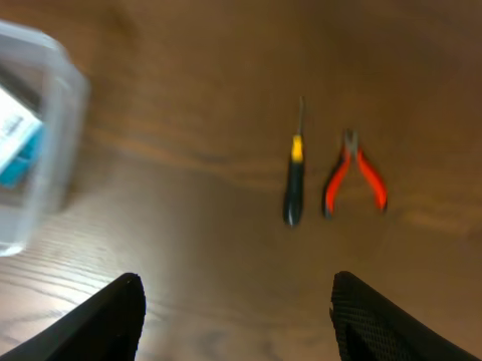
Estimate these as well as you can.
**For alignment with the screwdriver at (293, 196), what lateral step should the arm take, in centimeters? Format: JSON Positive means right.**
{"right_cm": 6.9}

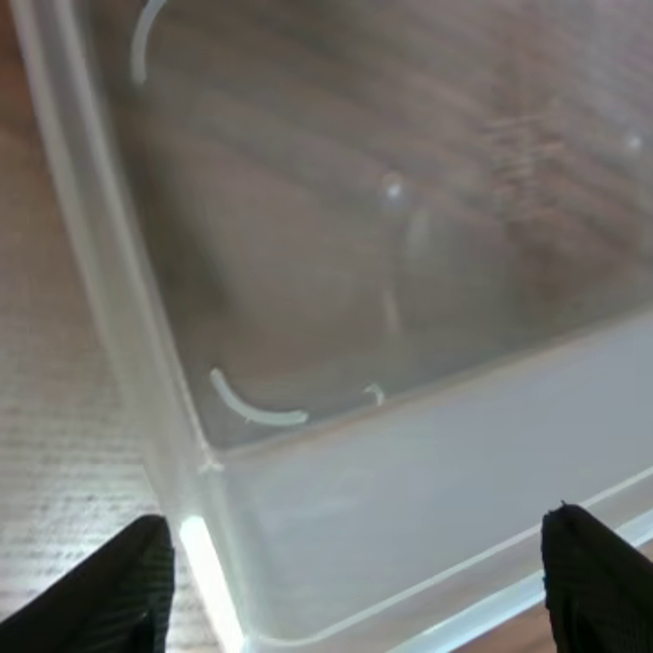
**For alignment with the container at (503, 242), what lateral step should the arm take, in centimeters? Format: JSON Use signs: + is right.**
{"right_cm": 5.1}

